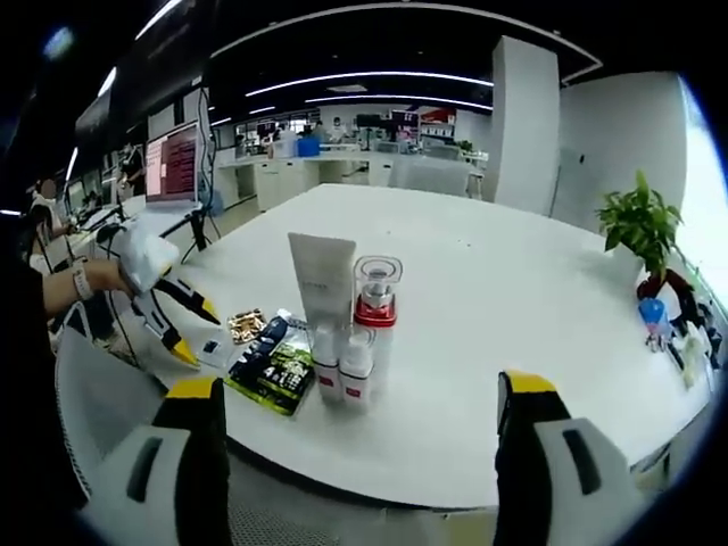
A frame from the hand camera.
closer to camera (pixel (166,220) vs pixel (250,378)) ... pixel (250,378)
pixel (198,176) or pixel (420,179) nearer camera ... pixel (198,176)
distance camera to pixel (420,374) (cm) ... 28.2
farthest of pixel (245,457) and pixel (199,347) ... pixel (199,347)
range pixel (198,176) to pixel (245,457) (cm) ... 60.9
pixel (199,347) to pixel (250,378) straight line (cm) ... 11.8
